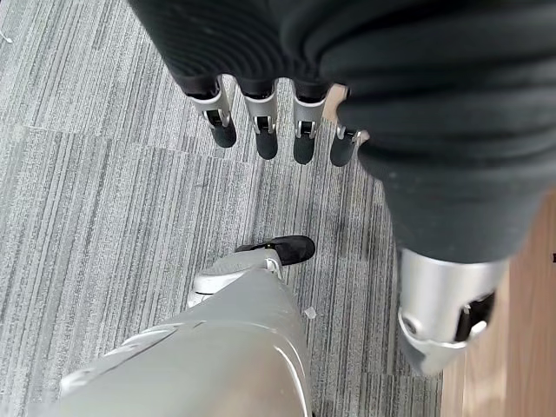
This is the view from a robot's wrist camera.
The actual distance between the surface at (147,125) and the surface at (203,348) is close to 646 millimetres.
Out of the surface at (275,224) and the surface at (203,348), closest to the camera is the surface at (203,348).
The direct distance between the surface at (275,224) and the surface at (373,349) works out to 360 millimetres.
In this image, the depth of the surface at (147,125) is roughly 626 millimetres.
From where the picture was taken, the surface at (373,349) is about 620 millimetres away.
Going straight from the surface at (191,74) to the surface at (34,307) covers 688 millimetres.
Of the surface at (191,74) and the surface at (34,307), the one nearer the lens is the surface at (191,74).
